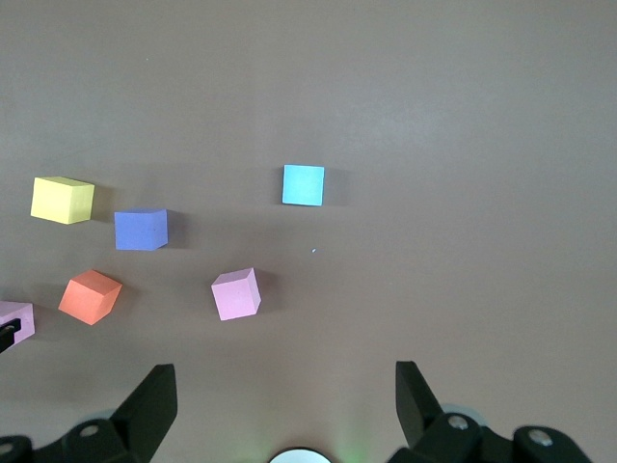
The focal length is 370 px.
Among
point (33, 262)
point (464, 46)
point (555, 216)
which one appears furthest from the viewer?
point (33, 262)

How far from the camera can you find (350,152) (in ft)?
2.001

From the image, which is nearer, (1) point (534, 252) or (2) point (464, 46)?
(2) point (464, 46)

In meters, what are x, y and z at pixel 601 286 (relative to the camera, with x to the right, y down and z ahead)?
(0.498, 0.093, 0.634)

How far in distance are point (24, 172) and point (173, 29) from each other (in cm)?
35.5

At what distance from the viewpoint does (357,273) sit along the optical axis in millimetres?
648

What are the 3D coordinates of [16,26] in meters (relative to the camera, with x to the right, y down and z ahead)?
(-0.470, -0.330, 0.594)

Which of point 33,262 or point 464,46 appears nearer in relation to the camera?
point 464,46

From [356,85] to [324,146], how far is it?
0.107 m

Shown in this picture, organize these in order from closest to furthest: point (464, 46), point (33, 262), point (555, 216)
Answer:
point (464, 46) < point (555, 216) < point (33, 262)

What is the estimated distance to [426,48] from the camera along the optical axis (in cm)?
57.6

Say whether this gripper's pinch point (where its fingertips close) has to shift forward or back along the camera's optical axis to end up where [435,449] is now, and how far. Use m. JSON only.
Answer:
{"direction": "back", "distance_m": 0.071}

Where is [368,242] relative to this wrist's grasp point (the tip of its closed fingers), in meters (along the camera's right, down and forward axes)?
(0.109, -0.043, 0.473)

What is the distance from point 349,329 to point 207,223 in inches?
12.27

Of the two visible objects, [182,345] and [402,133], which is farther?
[182,345]

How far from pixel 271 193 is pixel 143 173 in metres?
0.221

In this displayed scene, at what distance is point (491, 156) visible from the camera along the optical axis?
602 mm

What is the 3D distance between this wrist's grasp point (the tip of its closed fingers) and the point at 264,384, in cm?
58.1

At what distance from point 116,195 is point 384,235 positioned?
46.5 cm

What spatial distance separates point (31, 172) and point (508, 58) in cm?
80.8

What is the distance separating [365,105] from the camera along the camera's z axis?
1.953ft

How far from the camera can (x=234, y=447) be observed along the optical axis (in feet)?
2.373

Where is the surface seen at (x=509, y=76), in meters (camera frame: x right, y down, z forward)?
(0.310, -0.244, 0.578)

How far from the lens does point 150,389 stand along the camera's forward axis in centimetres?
12.6

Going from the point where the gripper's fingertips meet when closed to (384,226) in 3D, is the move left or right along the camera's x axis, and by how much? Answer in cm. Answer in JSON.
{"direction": "right", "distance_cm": 13.4}

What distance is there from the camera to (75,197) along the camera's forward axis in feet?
1.923

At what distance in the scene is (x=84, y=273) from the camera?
0.640m
